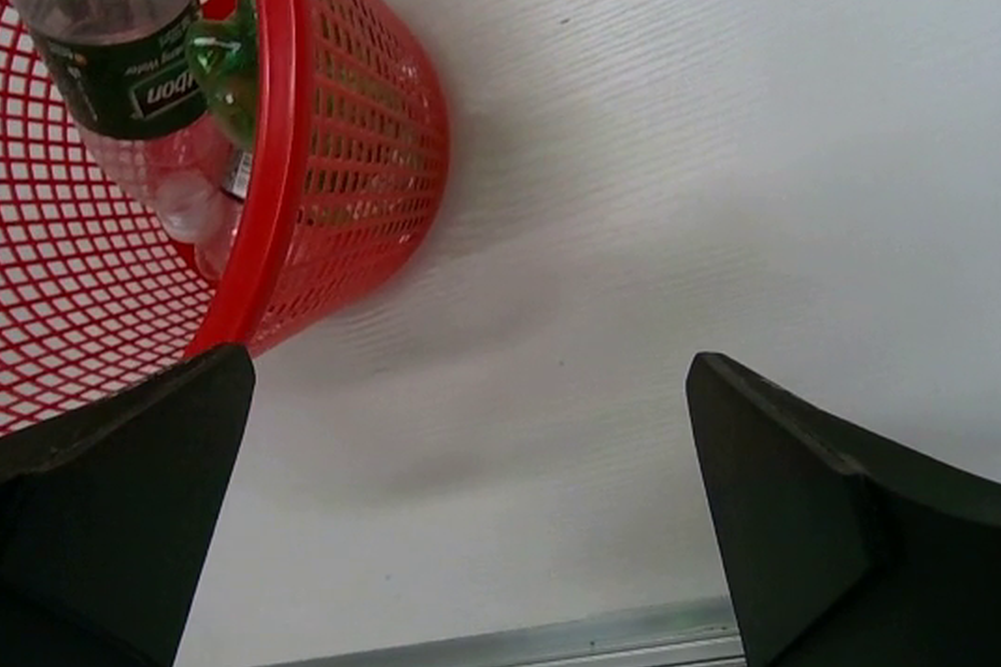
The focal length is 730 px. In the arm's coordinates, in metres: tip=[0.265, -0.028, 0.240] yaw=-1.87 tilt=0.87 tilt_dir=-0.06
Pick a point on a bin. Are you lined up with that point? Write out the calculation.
Bin: pixel (340, 144)
Going straight down, the gripper lands at: (612, 296)
Offset right in the picture ~ -0.063 m
Offset up in the picture ~ 0.056 m
Picture right, in the arm's axes = (cos(yaw), sin(yaw)) = (cos(-1.87), sin(-1.87)) = (-0.295, -0.956)
Picture up, in the arm's axes = (-sin(yaw), cos(yaw)) = (0.956, -0.295)
Move = offset right * picture right + offset up * picture up = -0.063 * (-0.295, -0.956) + 0.056 * (0.956, -0.295) = (0.072, 0.044) m
New position = tip + move = (0.265, -0.028) + (0.072, 0.044) = (0.337, 0.016) m
Length of the move = sqrt(0.072**2 + 0.044**2) = 0.084 m
Lined up (within 0.02 m)? 0.084 >= 0.02, so no
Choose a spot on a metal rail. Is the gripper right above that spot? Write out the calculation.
Metal rail: pixel (555, 658)
Going straight down, the gripper lands at: (612, 296)
Offset right in the picture ~ -0.032 m
Offset up in the picture ~ -0.206 m
Picture right, in the arm's axes = (cos(yaw), sin(yaw)) = (cos(-1.87), sin(-1.87)) = (-0.295, -0.956)
Picture up, in the arm's axes = (-sin(yaw), cos(yaw)) = (0.956, -0.295)
Move = offset right * picture right + offset up * picture up = -0.032 * (-0.295, -0.956) + (-0.206) * (0.956, -0.295) = (-0.187, 0.091) m
New position = tip + move = (0.265, -0.028) + (-0.187, 0.091) = (0.078, 0.063) m
Length of the move = sqrt((-0.187)**2 + 0.091**2) = 0.208 m
Lined up (within 0.02 m)? 0.208 >= 0.02, so no
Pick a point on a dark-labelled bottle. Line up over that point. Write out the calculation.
Dark-labelled bottle: pixel (107, 14)
Going straight down, the gripper lands at: (612, 296)
Offset right in the picture ~ -0.161 m
Offset up in the picture ~ 0.107 m
Picture right, in the arm's axes = (cos(yaw), sin(yaw)) = (cos(-1.87), sin(-1.87)) = (-0.295, -0.956)
Picture up, in the arm's axes = (-sin(yaw), cos(yaw)) = (0.956, -0.295)
Move = offset right * picture right + offset up * picture up = -0.161 * (-0.295, -0.956) + 0.107 * (0.956, -0.295) = (0.150, 0.122) m
New position = tip + move = (0.265, -0.028) + (0.150, 0.122) = (0.415, 0.094) m
Length of the move = sqrt(0.150**2 + 0.122**2) = 0.193 m
Lined up already (within 0.02 m)? 0.193 >= 0.02, so no
